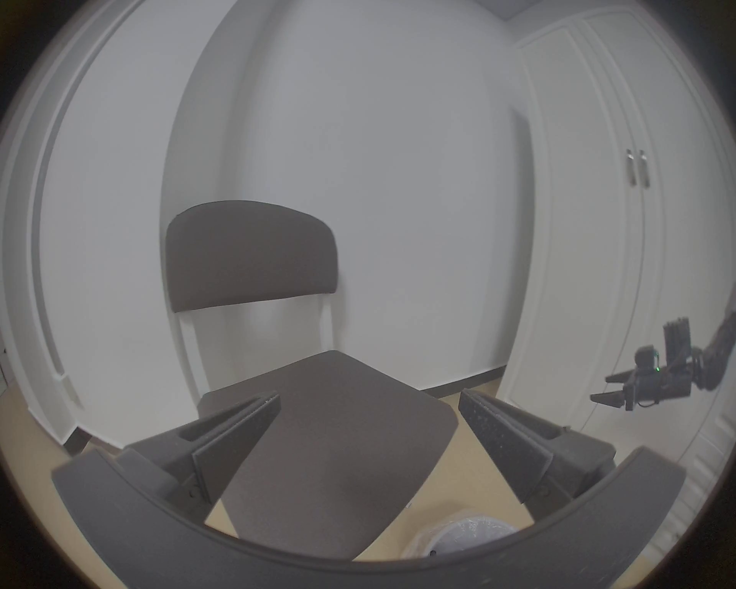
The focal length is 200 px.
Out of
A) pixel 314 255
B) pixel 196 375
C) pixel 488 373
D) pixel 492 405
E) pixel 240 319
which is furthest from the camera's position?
pixel 488 373

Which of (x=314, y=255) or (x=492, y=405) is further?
(x=314, y=255)

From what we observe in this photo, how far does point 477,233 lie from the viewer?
0.759 metres

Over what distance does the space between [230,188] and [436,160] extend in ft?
2.329

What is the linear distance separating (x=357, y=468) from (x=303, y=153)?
753 millimetres

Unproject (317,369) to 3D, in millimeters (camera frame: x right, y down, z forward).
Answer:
(-115, 171, 435)

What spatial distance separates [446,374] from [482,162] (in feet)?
3.279

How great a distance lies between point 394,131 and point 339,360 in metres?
0.758

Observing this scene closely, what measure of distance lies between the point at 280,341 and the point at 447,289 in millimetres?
663

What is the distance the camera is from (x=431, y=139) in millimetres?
606

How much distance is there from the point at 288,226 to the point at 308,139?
34.8 cm

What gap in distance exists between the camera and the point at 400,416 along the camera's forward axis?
309mm

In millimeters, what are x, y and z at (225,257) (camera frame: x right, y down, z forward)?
(-260, -70, 313)

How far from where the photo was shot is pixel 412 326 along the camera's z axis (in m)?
0.768

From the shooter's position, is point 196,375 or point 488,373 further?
point 488,373

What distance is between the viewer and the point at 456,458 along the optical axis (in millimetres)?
575

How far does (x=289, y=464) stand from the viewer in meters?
0.202

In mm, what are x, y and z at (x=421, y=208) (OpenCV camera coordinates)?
(192, -313, 662)

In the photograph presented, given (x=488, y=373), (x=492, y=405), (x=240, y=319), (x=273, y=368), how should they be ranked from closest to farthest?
(x=492, y=405)
(x=240, y=319)
(x=273, y=368)
(x=488, y=373)

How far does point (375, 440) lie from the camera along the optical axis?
0.259 meters

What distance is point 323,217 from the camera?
578mm

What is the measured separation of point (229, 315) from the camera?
0.549m

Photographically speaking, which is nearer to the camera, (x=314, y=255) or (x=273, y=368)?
(x=314, y=255)
